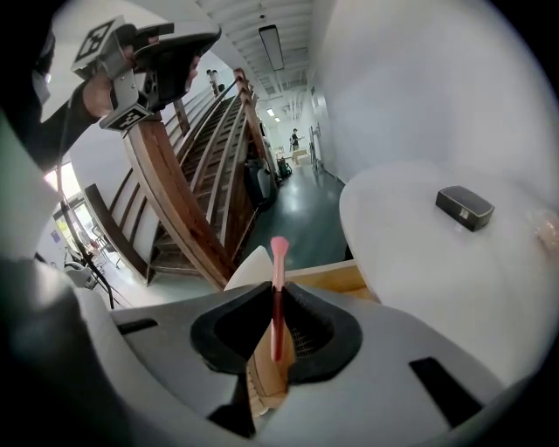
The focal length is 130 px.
So how far away from us is the wooden staircase at <188, 187> in this picture?
0.60 m.
closest to cam between point <224, 195> and the dark green floor at <306, 209>?
Point <224, 195>.
What depth does the camera see point <262, 140> at?
2.16 m.
Please determine how far apart point <328, 109> and the wooden staircase at <188, 187> are.
2.22 m.
